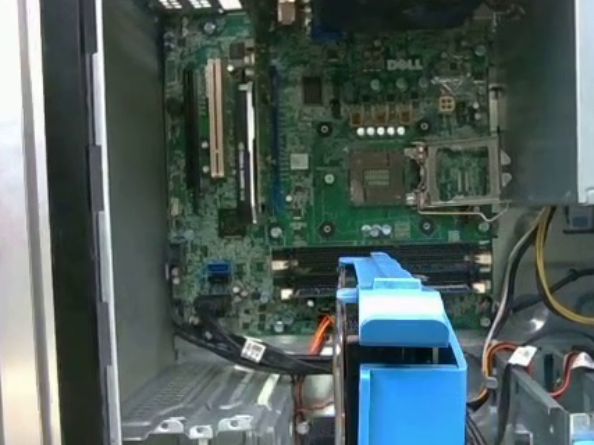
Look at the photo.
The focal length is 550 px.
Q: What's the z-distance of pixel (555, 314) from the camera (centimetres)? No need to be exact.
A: 37 centimetres
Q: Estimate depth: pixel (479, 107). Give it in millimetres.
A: 402 millimetres
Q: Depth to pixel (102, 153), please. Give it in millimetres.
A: 274 millimetres
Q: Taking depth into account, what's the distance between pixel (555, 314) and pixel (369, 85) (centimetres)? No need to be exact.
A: 21 centimetres
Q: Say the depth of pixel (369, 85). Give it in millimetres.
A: 412 millimetres
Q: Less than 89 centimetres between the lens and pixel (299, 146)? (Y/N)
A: Y
